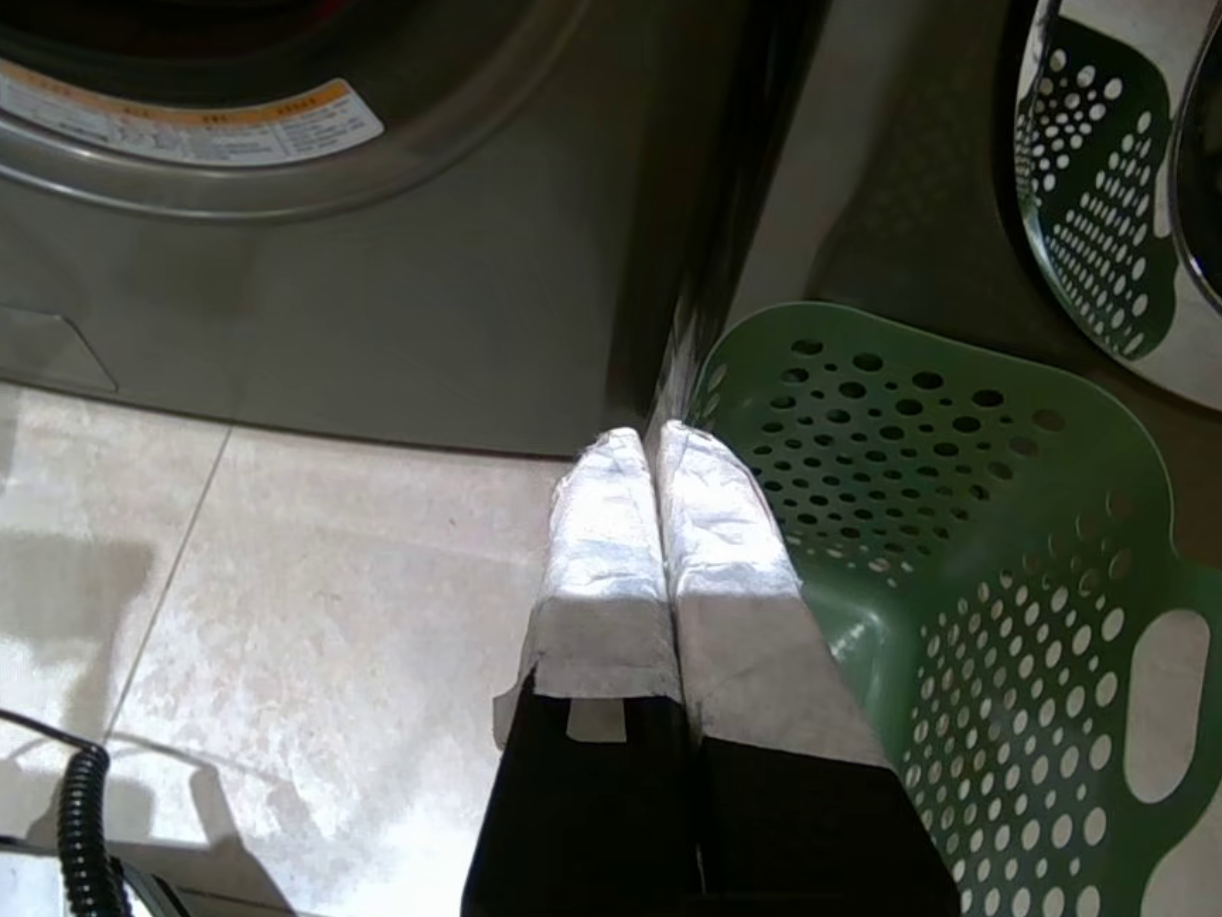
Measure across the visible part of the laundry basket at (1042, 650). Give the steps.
True size ≈ 32.5 cm
Opposite edges: (871, 316), (1153, 867)
Size in the image = √((1153 − 871)² + (867 − 316)²) = 619 px
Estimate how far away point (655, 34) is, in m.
0.45
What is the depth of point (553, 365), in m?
0.71
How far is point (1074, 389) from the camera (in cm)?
54.9
